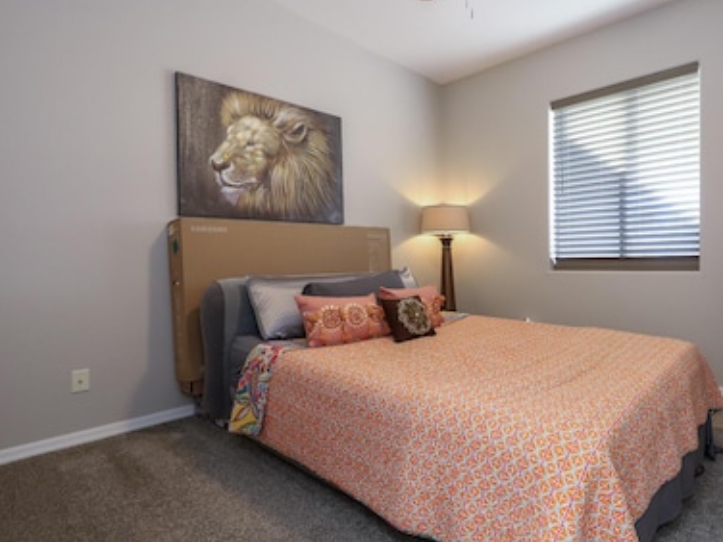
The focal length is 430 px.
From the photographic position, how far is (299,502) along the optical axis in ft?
6.13

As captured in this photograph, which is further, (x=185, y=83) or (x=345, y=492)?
(x=185, y=83)

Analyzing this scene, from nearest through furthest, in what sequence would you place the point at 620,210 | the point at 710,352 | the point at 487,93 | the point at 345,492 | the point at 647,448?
the point at 647,448 → the point at 345,492 → the point at 710,352 → the point at 620,210 → the point at 487,93

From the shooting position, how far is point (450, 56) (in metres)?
3.71

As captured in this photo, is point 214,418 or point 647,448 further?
point 214,418

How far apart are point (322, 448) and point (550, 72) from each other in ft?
10.9

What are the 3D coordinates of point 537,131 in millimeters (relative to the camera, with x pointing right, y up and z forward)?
(1554, 1210, 3455)

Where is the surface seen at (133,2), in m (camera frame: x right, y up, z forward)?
(-1.22, 1.54, 2.81)

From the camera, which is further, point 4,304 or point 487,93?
point 487,93

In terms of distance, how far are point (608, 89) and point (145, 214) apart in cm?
327

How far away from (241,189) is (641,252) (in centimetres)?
289

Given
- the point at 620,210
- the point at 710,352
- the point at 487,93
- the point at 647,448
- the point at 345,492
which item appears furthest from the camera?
the point at 487,93

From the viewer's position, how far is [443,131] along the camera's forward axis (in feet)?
14.2

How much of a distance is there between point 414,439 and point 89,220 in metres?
2.20

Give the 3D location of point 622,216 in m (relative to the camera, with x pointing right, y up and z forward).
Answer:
(2.03, 0.42, 2.94)

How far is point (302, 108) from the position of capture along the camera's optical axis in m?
3.39

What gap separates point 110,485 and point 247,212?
5.45 feet

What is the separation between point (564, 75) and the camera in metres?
3.22

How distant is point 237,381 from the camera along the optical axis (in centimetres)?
247

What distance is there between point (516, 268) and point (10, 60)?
3.40 metres

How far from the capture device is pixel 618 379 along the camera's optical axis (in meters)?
1.34

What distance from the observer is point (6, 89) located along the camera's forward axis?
2511 millimetres

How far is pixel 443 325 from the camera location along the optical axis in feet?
8.74
